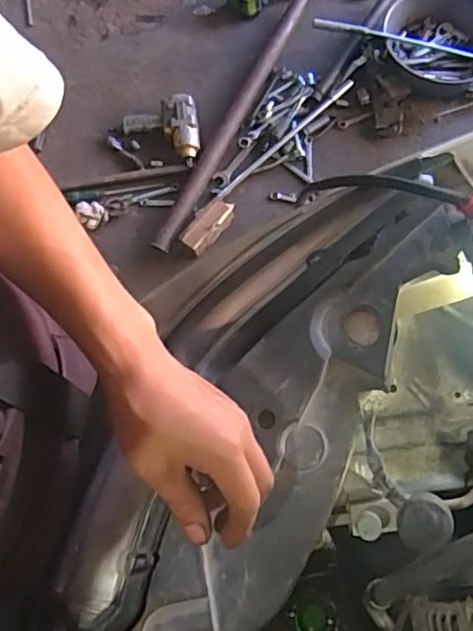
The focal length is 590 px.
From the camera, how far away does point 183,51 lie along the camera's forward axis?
1877 mm

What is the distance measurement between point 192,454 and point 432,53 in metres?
1.651

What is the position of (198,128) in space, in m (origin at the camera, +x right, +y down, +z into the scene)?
(-0.103, -0.526, 1.630)

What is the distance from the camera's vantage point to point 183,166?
1626 mm

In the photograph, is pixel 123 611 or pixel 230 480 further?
pixel 123 611

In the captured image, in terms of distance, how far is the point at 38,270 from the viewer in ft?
1.224

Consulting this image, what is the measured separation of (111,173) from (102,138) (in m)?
0.138

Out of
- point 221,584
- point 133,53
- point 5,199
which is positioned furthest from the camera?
point 133,53

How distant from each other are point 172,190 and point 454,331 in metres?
1.080

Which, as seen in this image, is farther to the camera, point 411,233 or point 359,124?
point 359,124

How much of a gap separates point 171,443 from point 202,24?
75.78 inches

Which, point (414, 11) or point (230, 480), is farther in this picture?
point (414, 11)

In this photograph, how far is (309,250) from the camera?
19.20 inches

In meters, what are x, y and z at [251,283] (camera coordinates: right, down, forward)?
(0.014, -0.029, 0.498)

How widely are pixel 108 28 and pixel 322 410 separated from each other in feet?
6.288

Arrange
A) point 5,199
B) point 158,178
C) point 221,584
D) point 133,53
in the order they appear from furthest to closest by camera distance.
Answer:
point 133,53 → point 158,178 → point 221,584 → point 5,199

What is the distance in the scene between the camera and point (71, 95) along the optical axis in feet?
5.666

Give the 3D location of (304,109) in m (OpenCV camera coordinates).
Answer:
(0.202, -0.609, 1.678)

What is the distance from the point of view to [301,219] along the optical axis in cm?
49.9

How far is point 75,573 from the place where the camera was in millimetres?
469

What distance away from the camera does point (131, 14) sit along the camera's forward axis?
6.569 ft

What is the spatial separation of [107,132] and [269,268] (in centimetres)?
134.8

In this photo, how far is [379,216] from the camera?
474 mm
